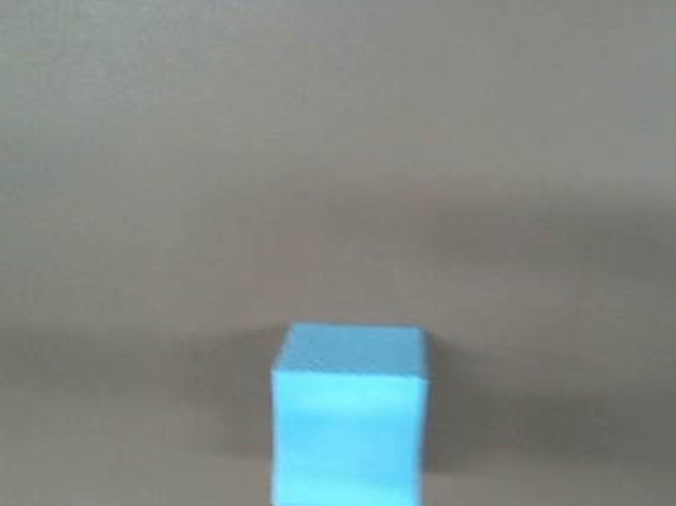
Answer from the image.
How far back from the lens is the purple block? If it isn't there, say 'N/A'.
N/A
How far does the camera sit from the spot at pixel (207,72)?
The camera is separated from the spot at pixel (207,72) by 30.2 centimetres.
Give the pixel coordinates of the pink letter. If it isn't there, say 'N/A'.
N/A
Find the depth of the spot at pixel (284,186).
The camera is separated from the spot at pixel (284,186) by 31.0 centimetres.
